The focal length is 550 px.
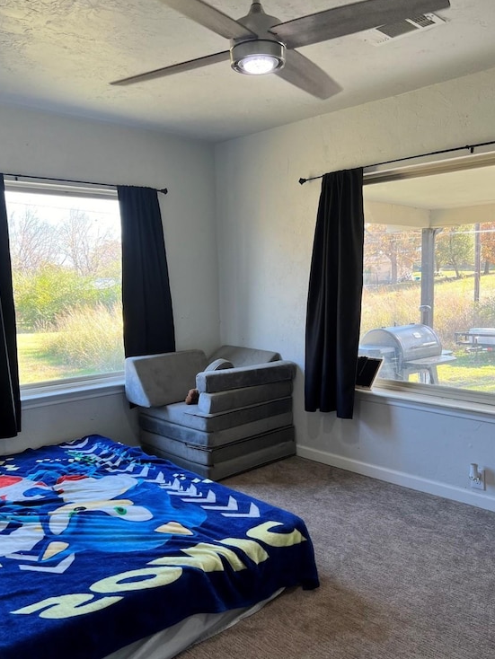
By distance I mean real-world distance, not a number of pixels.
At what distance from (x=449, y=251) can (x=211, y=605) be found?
2.59 m

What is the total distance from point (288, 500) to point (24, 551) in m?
1.68

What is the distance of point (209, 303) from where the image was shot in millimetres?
5007

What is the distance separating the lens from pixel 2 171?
12.4 ft

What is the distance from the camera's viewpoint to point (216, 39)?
270cm

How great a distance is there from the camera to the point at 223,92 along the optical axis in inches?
138

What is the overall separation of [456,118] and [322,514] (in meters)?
2.54

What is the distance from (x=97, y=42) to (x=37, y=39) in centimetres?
28

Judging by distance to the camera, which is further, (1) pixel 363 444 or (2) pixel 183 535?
(1) pixel 363 444

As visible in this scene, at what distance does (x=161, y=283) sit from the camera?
180 inches

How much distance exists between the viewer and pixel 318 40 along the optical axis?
78.8 inches

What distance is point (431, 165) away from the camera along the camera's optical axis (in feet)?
11.6

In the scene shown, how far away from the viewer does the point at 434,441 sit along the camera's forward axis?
11.7 feet

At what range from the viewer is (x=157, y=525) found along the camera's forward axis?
104 inches

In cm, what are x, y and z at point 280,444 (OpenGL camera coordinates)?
(26, -90, -427)

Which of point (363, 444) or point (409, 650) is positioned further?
point (363, 444)

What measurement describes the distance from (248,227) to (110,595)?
331 cm

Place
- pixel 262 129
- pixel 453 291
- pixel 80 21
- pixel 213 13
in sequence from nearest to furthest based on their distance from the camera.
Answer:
pixel 213 13 < pixel 80 21 < pixel 453 291 < pixel 262 129

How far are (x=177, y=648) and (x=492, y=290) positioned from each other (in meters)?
2.66

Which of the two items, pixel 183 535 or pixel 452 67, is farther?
pixel 452 67

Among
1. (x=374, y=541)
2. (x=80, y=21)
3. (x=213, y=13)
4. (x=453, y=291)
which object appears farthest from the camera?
(x=453, y=291)

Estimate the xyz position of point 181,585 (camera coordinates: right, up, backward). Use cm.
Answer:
(-26, -102, -216)

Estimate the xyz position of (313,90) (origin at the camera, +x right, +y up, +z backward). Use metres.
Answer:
(0.30, 1.08, -2.51)
